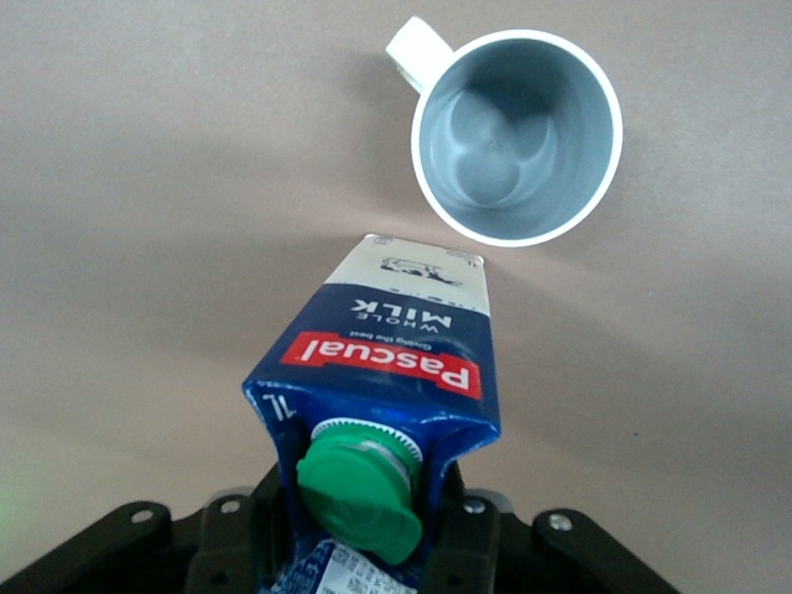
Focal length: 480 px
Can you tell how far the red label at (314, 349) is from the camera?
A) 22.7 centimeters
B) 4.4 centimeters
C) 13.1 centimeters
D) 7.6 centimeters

C)

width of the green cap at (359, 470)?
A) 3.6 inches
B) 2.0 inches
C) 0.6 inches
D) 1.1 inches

D)

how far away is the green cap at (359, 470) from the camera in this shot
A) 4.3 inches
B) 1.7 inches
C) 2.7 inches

A)

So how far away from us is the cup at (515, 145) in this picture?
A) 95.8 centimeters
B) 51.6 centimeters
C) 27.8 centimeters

C)

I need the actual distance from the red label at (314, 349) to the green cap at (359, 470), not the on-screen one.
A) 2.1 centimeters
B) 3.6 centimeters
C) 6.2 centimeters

B)

